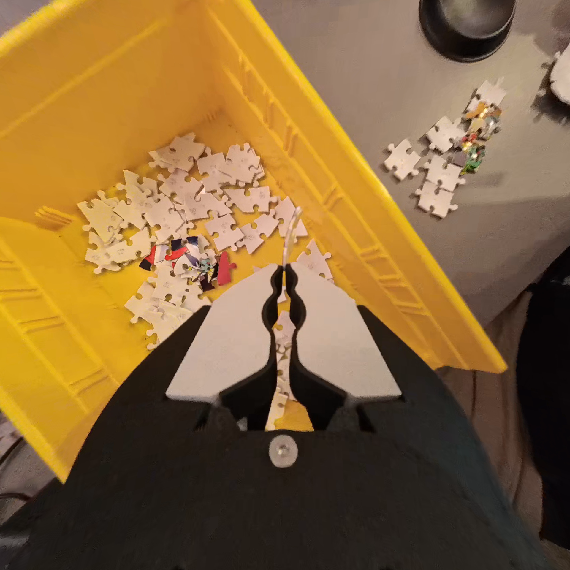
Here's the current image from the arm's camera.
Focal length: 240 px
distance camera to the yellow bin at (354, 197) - 0.14 meters
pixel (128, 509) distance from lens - 0.04 meters
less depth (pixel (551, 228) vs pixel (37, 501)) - Pixel (37, 501)
